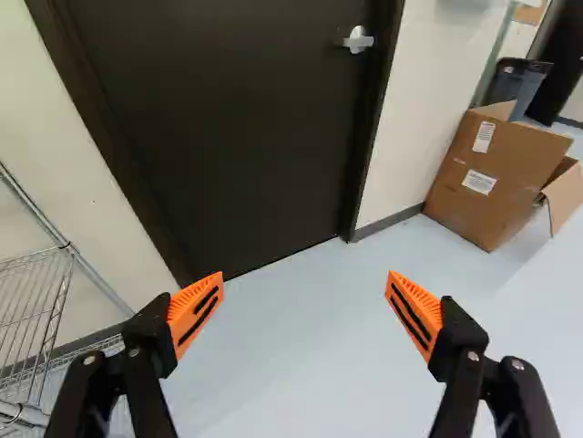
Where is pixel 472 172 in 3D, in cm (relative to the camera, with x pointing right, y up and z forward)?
(96.9, 31.0, 119.8)

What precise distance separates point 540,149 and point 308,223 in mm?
1102

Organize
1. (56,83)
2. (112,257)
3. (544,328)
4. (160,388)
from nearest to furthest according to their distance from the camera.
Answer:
1. (160,388)
2. (56,83)
3. (112,257)
4. (544,328)

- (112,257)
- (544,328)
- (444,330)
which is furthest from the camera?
(544,328)

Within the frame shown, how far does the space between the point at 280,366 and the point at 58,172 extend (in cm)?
92.0

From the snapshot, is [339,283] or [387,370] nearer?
[387,370]

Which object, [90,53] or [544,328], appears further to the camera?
[544,328]

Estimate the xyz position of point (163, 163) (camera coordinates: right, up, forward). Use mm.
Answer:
(-429, 204, 684)

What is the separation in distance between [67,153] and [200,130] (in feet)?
1.09

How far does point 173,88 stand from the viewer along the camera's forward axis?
594 millimetres

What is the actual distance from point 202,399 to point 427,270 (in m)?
1.21

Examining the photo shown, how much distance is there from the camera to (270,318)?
99.8 centimetres

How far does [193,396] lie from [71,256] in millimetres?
617

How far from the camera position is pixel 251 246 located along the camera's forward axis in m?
1.06

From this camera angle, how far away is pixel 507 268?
120.3 cm

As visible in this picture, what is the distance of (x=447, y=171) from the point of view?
4.325 feet

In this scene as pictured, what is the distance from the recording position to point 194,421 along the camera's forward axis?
72.1cm

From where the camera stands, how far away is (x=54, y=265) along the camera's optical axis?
64.5cm

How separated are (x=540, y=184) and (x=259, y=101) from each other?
129.0 centimetres

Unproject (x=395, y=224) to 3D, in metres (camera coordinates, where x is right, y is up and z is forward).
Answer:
(0.665, 0.024, 1.488)

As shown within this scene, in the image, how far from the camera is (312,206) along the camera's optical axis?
1.11 metres

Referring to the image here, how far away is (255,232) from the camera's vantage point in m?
1.02
